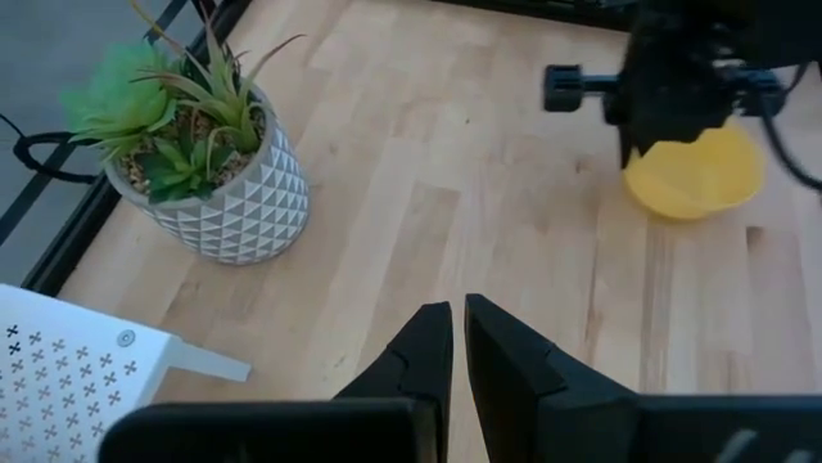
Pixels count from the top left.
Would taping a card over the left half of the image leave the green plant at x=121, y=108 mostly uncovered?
no
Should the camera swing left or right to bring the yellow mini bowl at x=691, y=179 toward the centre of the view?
right
